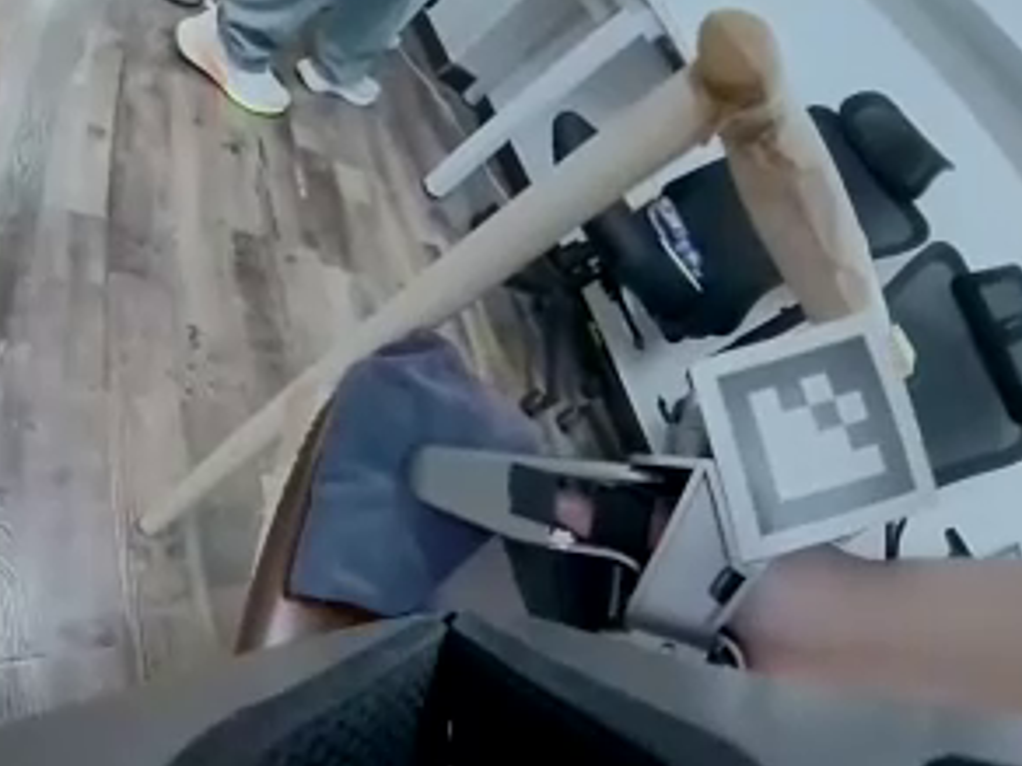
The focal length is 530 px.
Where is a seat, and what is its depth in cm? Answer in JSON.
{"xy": [680, 239], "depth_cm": 124.3}
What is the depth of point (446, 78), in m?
1.959
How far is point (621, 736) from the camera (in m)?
0.062
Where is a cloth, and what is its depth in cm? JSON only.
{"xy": [376, 550], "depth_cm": 21.8}
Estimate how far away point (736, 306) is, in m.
1.145
